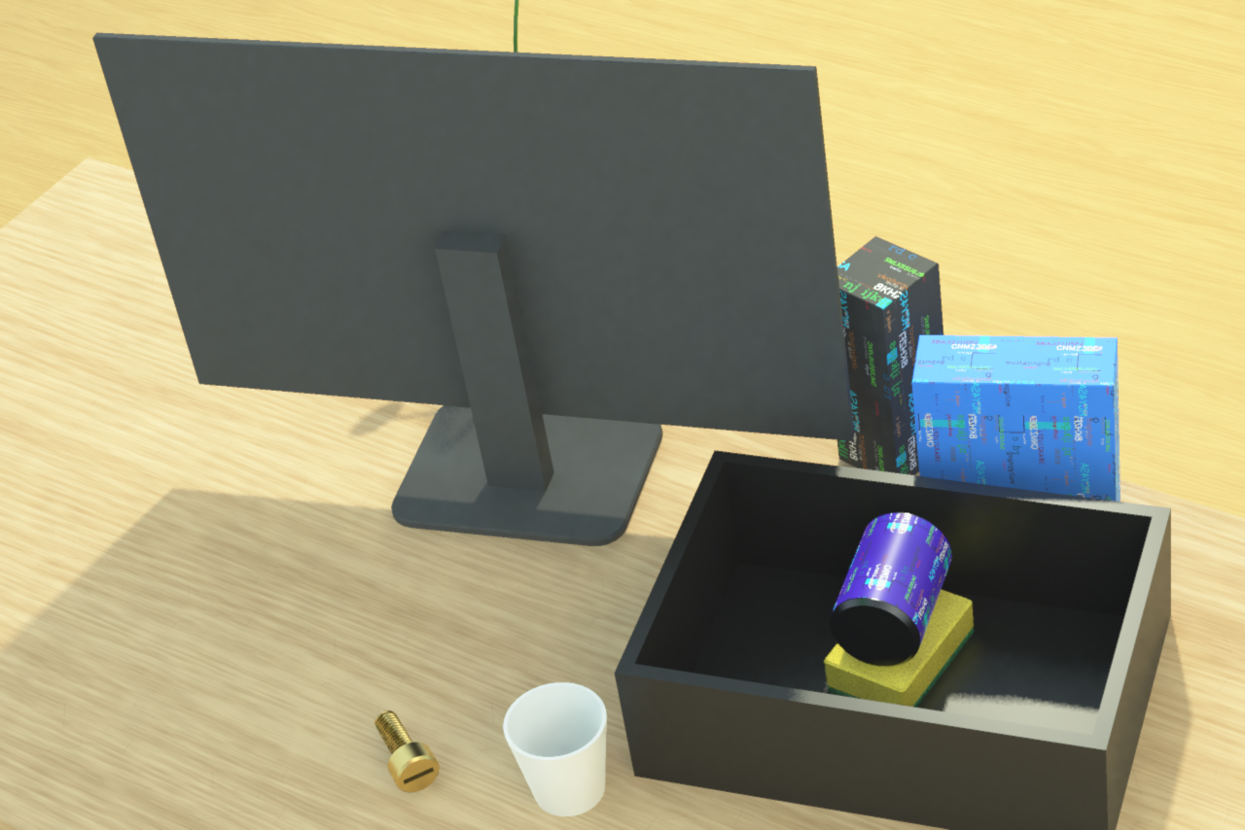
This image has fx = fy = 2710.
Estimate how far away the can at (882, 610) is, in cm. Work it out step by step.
Actual size ≈ 12.6 cm
Edges: (863, 661), (920, 517)
Size in the image = √((920 - 863)² + (661 - 517)²) = 155 px
Distance = focal length · actual size / size in the image = 2710 · 12.6 / 155 = 220.3 cm
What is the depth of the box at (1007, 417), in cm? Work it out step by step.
Actual size ≈ 16.4 cm
Edges: (915, 416), (1118, 419)
Size in the image = √((1118 - 915)² + (419 - 416)²) = 203 px
Distance = focal length · actual size / size in the image = 2710 · 16.4 / 203 = 218.9 cm
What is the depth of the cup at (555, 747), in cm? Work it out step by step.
Actual size ≈ 10.3 cm
Edges: (555, 683), (555, 814)
Size in the image = 814 - 683 = 131 px
Distance = focal length · actual size / size in the image = 2710 · 10.3 / 131 = 213.1 cm
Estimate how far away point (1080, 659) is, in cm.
219.4
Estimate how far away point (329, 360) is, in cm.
242.6
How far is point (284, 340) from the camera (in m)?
2.425
